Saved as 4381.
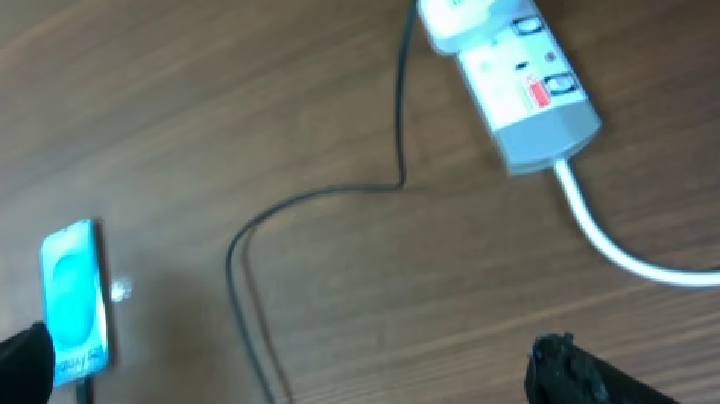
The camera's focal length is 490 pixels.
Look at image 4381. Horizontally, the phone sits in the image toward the left.
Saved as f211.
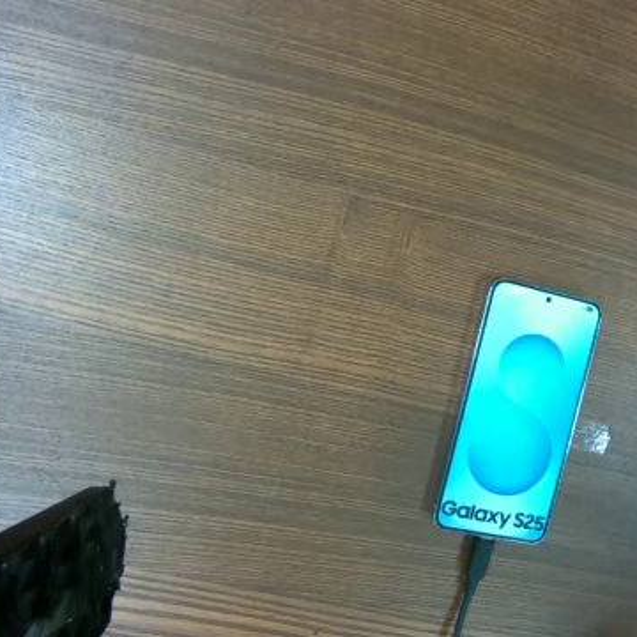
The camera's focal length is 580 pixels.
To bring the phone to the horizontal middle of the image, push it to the left.
